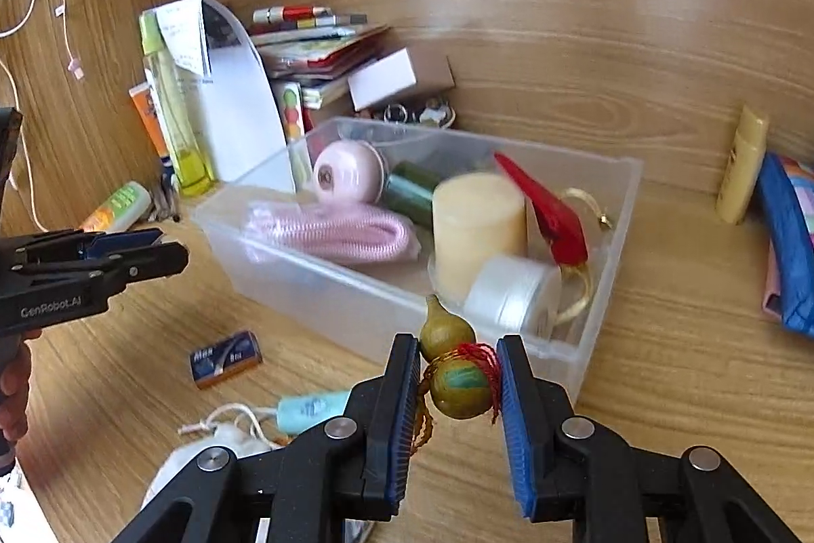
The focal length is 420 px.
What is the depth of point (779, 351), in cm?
21.0
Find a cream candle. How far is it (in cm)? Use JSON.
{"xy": [480, 213], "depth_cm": 22.6}
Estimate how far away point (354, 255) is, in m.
0.260
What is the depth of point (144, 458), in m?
0.177
